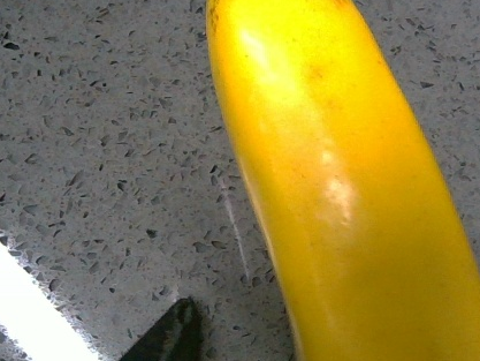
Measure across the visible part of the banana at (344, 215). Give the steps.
True size: about 3.4 cm
Edge pixels: (263, 234), (448, 192)
Size in pixels = sqrt((448 - 263)^2 + (234 - 192)^2) = 190 px
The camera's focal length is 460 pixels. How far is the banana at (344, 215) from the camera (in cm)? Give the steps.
Depth = focal length * true size / size in pixels = 460 * 3.4 / 190 = 8.2 cm
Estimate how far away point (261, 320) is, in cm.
10.9
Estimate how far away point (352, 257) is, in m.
0.073
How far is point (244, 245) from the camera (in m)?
0.113
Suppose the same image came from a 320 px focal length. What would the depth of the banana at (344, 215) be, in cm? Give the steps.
Depth = focal length * true size / size in pixels = 320 * 3.4 / 190 = 5.7 cm
